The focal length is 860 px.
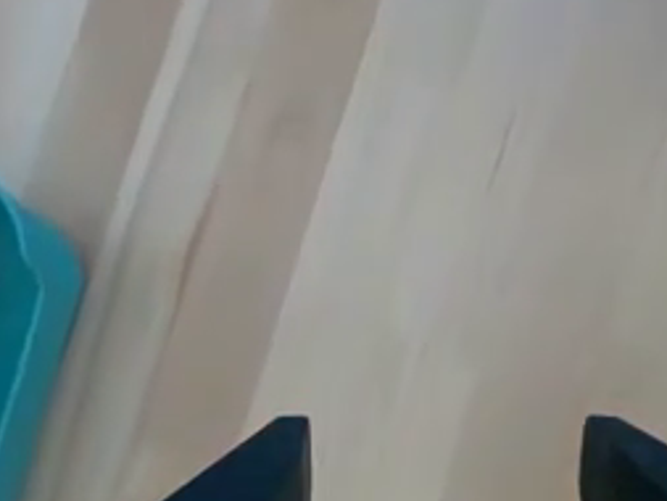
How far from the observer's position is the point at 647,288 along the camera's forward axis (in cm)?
36.1

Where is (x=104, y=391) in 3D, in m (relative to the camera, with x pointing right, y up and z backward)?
(-0.106, -0.066, -0.396)

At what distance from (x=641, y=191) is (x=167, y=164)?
0.710 feet

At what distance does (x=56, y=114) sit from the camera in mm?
426

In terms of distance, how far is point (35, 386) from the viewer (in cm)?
36.9

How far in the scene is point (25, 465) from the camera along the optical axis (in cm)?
38.6

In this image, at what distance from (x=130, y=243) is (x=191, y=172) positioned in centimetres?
4.4

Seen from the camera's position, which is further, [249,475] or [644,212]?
[644,212]

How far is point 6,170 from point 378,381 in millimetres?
210

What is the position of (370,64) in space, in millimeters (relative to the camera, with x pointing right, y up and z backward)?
(17, 85, -402)

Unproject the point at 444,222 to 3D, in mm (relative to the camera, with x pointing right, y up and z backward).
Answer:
(49, 12, -382)

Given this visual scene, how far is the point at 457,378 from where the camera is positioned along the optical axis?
368 millimetres

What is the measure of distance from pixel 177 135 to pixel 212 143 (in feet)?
0.058

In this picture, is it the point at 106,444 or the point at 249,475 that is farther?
the point at 106,444

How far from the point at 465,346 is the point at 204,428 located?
0.404 feet

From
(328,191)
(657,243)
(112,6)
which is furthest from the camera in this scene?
(112,6)

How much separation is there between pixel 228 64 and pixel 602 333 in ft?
0.697

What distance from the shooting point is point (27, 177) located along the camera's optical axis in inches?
16.64

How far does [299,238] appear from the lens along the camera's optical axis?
0.392m

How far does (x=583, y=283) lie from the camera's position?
1.202 ft

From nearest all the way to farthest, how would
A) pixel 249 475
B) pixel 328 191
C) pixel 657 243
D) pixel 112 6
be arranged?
pixel 249 475, pixel 657 243, pixel 328 191, pixel 112 6

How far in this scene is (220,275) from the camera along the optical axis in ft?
1.299

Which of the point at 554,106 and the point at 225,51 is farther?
the point at 225,51
